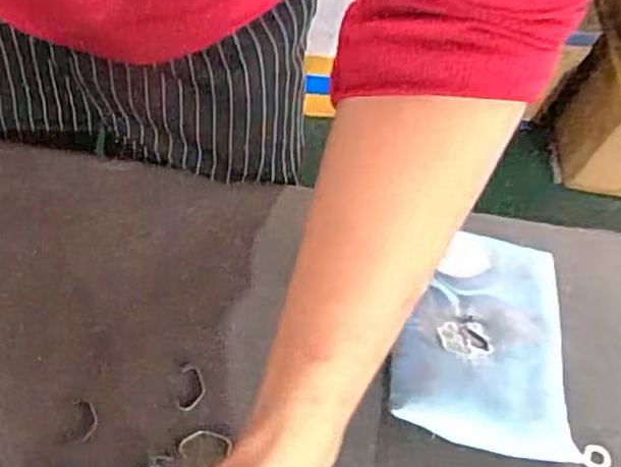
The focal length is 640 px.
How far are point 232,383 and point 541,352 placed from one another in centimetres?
19.9

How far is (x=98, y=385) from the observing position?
0.388m

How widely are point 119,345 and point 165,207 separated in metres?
0.123

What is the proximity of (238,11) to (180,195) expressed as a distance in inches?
5.26

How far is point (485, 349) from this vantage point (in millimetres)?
437

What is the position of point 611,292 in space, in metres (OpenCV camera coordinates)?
(0.215, 0.050, 0.538)

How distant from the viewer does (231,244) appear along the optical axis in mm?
481

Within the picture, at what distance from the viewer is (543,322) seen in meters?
0.463

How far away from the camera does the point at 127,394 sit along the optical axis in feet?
1.283

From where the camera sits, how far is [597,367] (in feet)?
1.602

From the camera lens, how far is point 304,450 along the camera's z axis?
27.0 centimetres

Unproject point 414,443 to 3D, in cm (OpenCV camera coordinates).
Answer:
(6.4, 13.4, 41.1)

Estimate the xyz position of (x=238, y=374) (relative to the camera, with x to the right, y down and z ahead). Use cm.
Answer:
(-4.8, 9.4, 41.9)

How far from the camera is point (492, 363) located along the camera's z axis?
1.418ft

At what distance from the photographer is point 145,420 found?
383 mm
